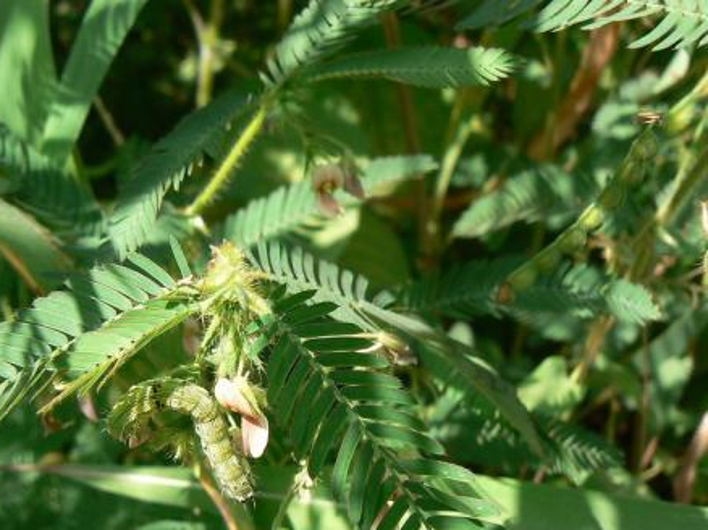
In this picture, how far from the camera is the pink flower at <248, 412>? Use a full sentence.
Looking through the camera, the pink flower at <248, 412> is about 20.3 cm away.

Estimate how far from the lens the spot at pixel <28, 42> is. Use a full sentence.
In this image, the depth of the spot at pixel <28, 42> is roughly 29.3 cm.

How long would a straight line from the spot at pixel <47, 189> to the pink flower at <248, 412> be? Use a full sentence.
The real-world distance between the spot at pixel <47, 189> and the pink flower at <248, 412> is approximately 8.1 cm.

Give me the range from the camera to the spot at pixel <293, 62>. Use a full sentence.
Looking through the camera, the spot at pixel <293, 62> is about 25.2 cm away.

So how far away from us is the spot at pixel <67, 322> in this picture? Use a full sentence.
Measured from the camera, the spot at pixel <67, 322> is 21.4 cm away.

